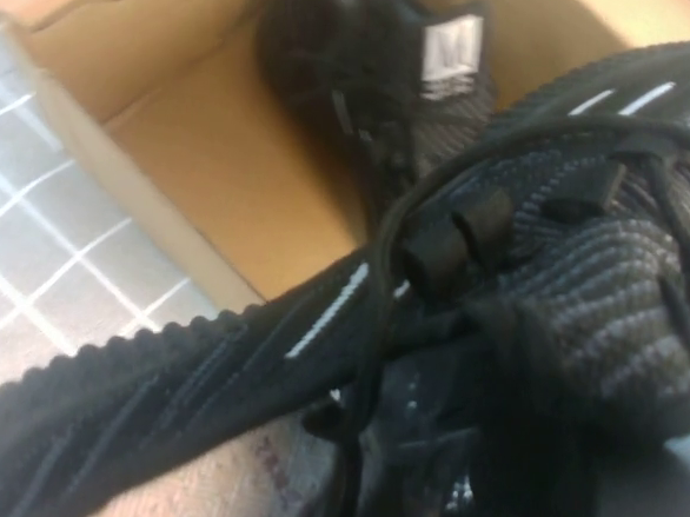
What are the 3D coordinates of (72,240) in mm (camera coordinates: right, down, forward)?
(-154, -10, 400)

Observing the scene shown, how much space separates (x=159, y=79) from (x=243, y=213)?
3.83 inches

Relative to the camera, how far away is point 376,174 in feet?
1.265

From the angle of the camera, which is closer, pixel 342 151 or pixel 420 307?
pixel 420 307

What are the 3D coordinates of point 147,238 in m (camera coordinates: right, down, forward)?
(-0.114, -0.012, 0.407)

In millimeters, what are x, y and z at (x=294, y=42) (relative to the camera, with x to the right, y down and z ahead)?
(-28, -122, 405)

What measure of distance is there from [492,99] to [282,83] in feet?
0.423

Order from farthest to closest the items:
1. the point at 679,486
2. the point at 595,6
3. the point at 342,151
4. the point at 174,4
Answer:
the point at 342,151
the point at 174,4
the point at 595,6
the point at 679,486

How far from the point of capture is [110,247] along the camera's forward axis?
40.2 centimetres

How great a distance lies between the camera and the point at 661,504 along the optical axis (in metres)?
0.078

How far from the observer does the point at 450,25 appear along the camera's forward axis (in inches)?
13.15

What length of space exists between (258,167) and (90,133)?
12.2cm

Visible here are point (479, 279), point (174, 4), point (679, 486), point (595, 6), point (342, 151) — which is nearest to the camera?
point (679, 486)

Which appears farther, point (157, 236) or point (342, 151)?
point (342, 151)

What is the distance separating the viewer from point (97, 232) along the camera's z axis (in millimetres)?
404

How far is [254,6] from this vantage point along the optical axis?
17.44 inches

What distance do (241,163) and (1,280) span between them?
15.0cm

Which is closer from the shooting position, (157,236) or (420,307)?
(420,307)

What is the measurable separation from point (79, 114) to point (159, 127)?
10.9 centimetres

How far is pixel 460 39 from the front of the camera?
13.39 inches

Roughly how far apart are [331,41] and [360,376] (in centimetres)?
30.9

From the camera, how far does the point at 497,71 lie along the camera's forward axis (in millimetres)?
397

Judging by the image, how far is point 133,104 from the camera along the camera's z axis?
1.413 feet
